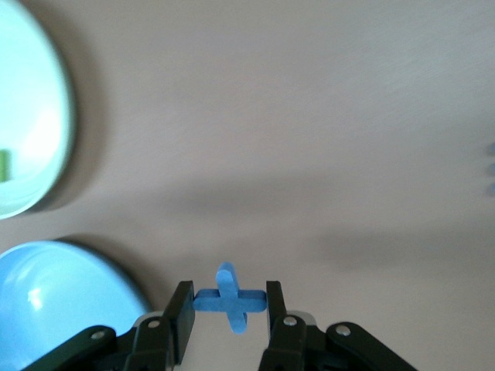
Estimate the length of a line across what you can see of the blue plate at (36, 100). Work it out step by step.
Physical span ≈ 15.2 cm
Edges: (37, 22), (37, 201)
Span in pixels = 201 - 22 = 179 px
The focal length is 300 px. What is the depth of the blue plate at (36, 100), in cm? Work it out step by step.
Distance = focal length · physical span / span in pixels = 300 · 15.2 / 179 = 25.5 cm
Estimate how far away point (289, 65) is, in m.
0.22
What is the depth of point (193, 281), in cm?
26.6
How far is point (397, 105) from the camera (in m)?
0.21
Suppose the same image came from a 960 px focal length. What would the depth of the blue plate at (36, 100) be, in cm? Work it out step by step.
Distance = focal length · physical span / span in pixels = 960 · 15.2 / 179 = 81.5 cm
